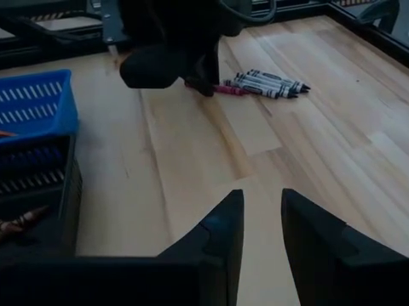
Input: Up or down in the image to point at the crayons @ [271, 83]?
Output: up
Input: Before grasping the crayons @ [271, 83], should you move the gripper right? (yes/no)
Output: yes
Input: The crayons @ [271, 83] is how far from the camera? [millimeters] No need to be exact.
Output: 382 mm
